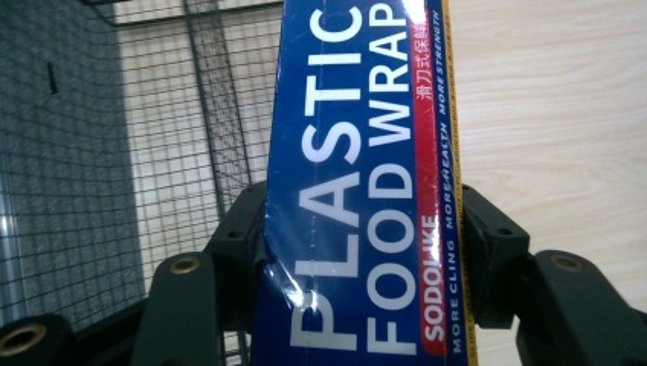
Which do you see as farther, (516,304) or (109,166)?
(109,166)

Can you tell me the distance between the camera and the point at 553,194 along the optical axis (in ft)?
1.192

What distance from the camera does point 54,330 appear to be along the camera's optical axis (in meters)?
0.055

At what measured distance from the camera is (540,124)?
0.369 metres

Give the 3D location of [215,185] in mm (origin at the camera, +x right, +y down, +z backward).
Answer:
(-111, 2, -339)

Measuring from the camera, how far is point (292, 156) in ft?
0.279

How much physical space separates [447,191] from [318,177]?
3.1 centimetres

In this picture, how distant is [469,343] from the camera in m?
0.070

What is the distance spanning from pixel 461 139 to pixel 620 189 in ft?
0.625

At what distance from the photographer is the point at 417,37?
0.090m

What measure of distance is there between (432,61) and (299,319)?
7.3 centimetres

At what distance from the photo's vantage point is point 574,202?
364 mm

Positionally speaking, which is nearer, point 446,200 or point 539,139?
point 446,200

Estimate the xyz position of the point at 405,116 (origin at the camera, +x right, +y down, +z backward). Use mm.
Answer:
(21, -17, -84)

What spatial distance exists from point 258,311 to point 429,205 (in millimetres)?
46

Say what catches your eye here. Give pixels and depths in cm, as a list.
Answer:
- wrap box (366, 189): 8.0 cm

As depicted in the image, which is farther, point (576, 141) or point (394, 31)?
point (576, 141)

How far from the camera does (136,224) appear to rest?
349 mm
